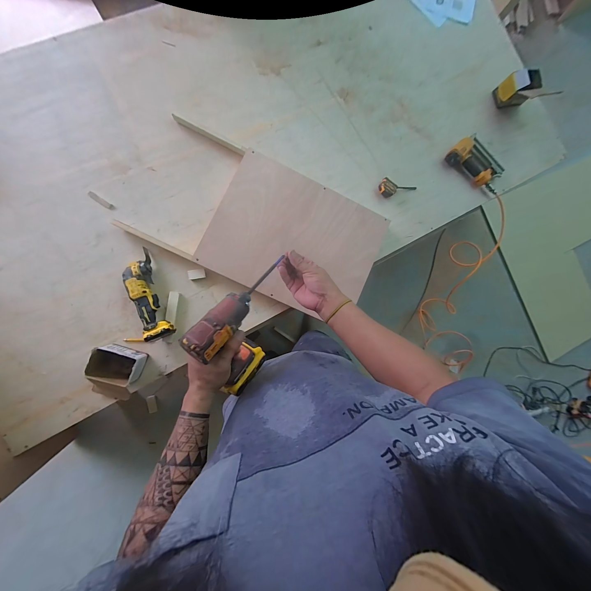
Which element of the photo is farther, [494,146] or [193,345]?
[494,146]

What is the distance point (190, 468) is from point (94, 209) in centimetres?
89.4

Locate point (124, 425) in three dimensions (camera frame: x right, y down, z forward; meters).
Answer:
(-0.889, 0.677, 1.294)

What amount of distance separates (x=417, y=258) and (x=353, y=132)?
88.4 centimetres

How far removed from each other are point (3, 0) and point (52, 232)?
1.539m

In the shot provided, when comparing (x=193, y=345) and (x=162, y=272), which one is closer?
(x=193, y=345)

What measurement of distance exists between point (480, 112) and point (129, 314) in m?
1.609

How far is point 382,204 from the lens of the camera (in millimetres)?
990

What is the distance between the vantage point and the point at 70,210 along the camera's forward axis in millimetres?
832

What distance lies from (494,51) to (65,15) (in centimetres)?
208.8

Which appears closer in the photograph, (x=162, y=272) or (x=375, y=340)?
(x=375, y=340)

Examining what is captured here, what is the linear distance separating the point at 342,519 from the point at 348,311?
324mm

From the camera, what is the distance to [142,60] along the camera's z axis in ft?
2.850

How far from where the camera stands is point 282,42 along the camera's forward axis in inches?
37.77

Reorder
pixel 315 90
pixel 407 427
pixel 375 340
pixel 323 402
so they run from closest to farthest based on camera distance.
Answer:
pixel 407 427
pixel 323 402
pixel 375 340
pixel 315 90

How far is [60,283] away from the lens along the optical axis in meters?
0.839

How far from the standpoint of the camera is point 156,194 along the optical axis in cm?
88.2

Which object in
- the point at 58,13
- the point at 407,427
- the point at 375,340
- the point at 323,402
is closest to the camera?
the point at 407,427

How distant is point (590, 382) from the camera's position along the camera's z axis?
1.724m

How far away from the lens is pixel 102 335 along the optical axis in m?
0.826

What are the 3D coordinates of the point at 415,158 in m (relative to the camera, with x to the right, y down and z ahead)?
(0.486, -0.555, 1.007)

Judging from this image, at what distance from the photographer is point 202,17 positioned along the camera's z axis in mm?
934

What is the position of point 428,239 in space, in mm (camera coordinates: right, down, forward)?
(811, -339, 1511)
